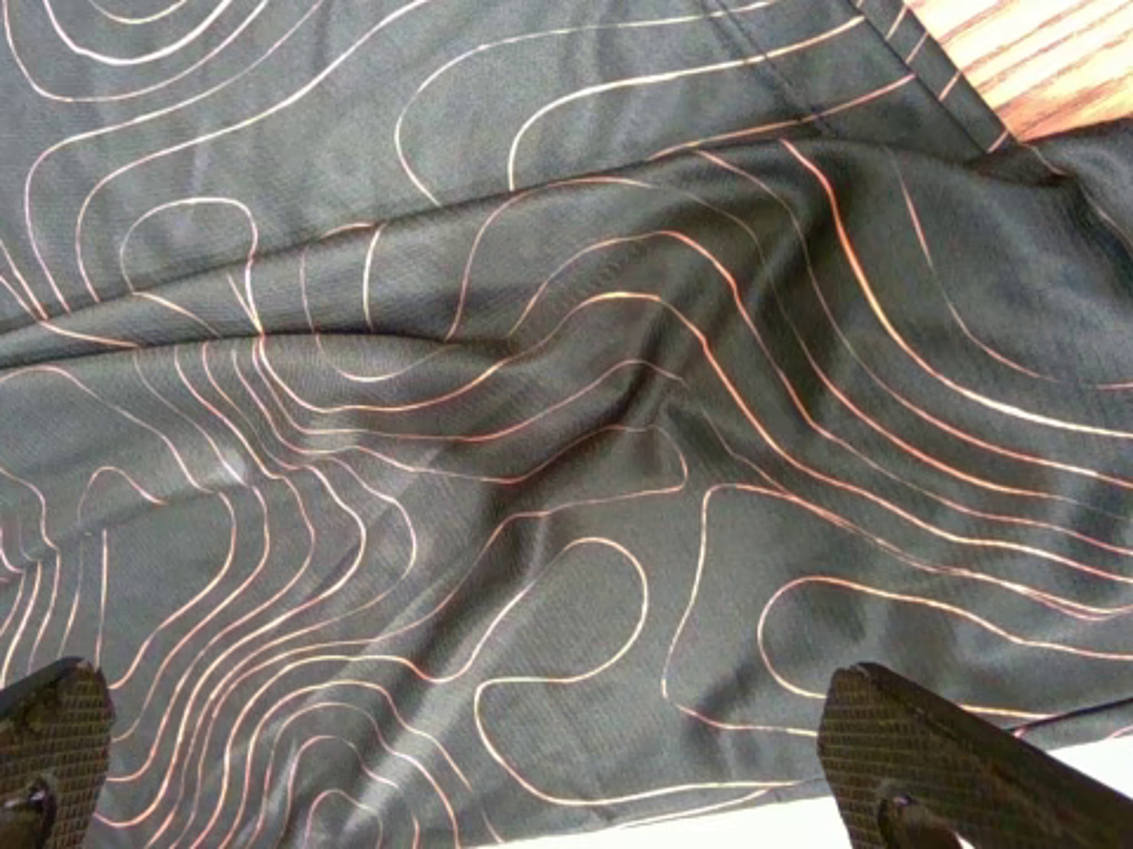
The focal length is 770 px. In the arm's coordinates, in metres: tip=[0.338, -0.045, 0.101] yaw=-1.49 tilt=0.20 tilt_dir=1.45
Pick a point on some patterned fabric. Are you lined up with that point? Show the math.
Patterned fabric: at (480, 376)
Where the gripper would land: (553, 399)
Offset right in the image ≈ -0.019 m
Offset up in the image ≈ 0.006 m
Image right, in the arm's axes = (cos(yaw), sin(yaw)) = (cos(-1.49), sin(-1.49)) = (0.081, -0.997)
Image up, in the arm's axes = (-sin(yaw), cos(yaw)) = (0.997, 0.081)
Move = offset right × image right + offset up × image up = -0.019 × (0.081, -0.997) + 0.006 × (0.997, 0.081) = (0.004, 0.019) m
Goal = tip + move = (0.338, -0.045) + (0.004, 0.019) = (0.342, -0.026) m
Length of the move = √(0.004² + 0.019²) = 0.019 m
Lined up (within 0.02 m)? 0.019 < 0.02, so yes
